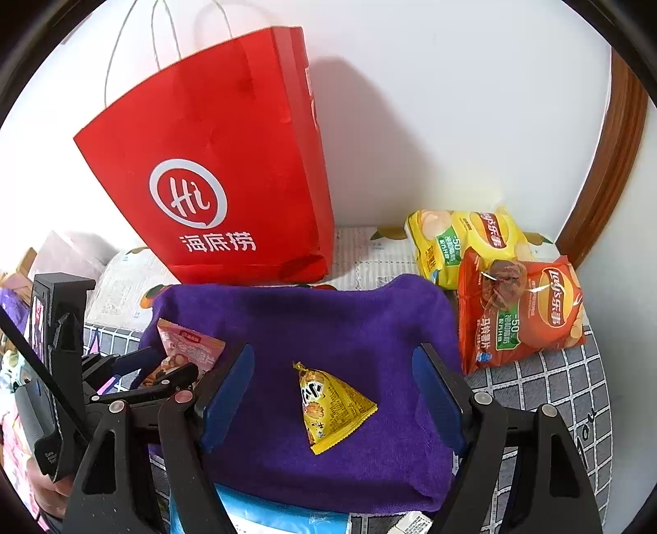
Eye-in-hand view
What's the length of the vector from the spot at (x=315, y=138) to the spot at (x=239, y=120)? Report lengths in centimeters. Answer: 9.4 cm
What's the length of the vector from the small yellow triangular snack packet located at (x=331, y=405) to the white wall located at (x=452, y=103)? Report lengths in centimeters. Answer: 33.7 cm
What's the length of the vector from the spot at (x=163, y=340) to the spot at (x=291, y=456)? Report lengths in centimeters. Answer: 17.0 cm
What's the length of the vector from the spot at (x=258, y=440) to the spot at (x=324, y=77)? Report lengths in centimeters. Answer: 37.9 cm
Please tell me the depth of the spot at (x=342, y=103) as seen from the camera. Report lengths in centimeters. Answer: 23.2 cm
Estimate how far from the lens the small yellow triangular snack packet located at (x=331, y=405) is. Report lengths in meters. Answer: 0.183 m
